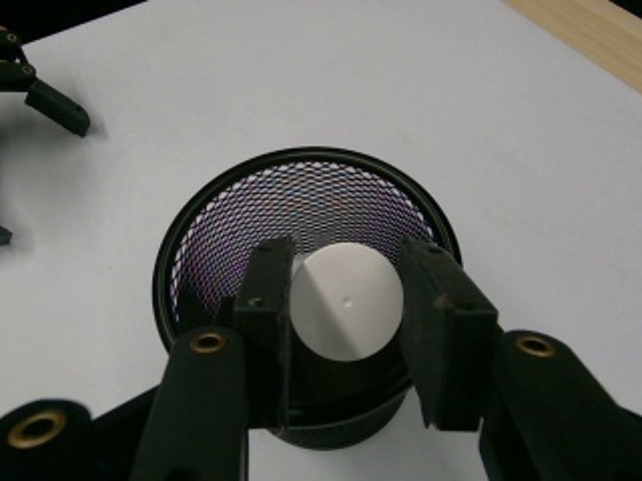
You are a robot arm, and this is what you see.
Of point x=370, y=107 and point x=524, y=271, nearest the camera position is point x=524, y=271.
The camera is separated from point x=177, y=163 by 28.4 cm.
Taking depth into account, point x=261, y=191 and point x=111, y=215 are 15.4 cm apart.
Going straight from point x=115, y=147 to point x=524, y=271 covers 27.0 cm.
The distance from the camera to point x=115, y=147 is 29.6 cm.
